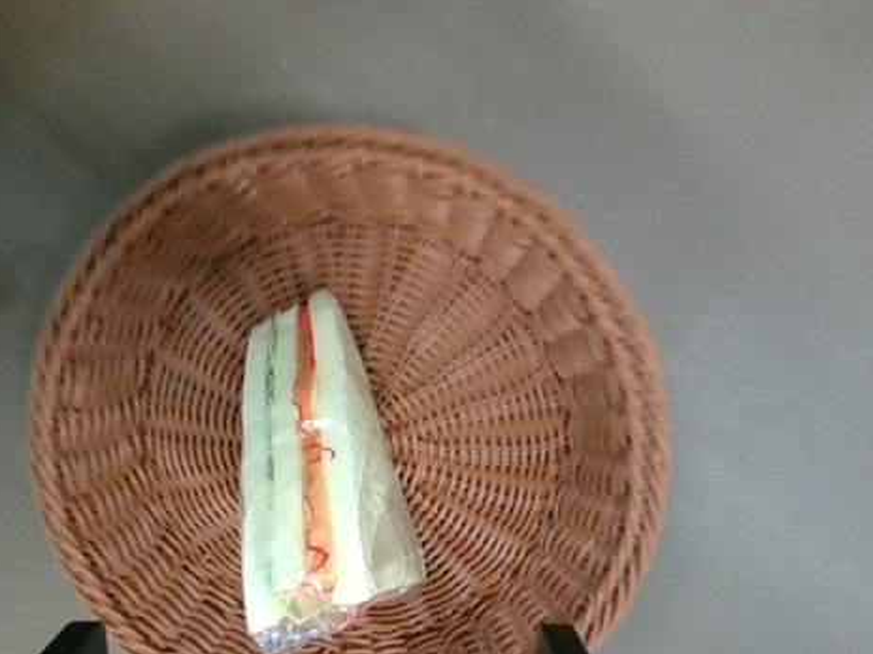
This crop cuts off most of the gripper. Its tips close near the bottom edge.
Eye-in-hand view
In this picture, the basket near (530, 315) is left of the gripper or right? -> It's right for the basket near (530, 315).
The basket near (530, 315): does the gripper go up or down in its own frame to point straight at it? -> You'd move up.
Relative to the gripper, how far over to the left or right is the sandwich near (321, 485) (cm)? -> Looks like 1.1 cm left.
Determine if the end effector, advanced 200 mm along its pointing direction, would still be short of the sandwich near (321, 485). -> no
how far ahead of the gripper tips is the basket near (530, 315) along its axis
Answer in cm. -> I'd say 20.0 cm.
